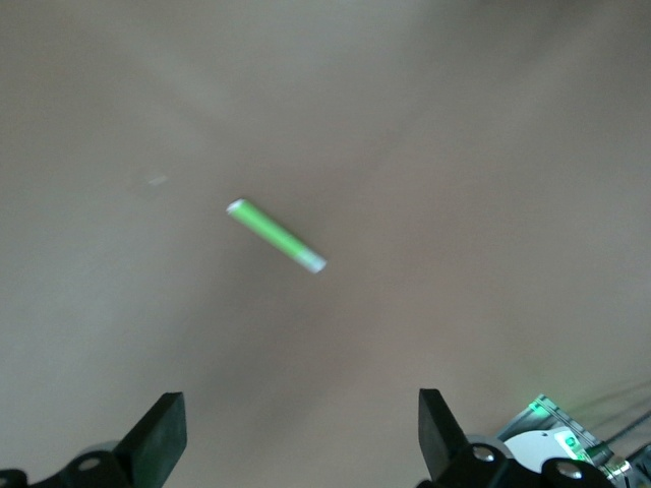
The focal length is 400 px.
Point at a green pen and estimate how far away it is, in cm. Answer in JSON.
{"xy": [276, 237], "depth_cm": 47.7}
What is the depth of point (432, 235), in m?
0.50
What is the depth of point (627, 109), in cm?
47.3
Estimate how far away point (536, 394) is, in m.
0.61
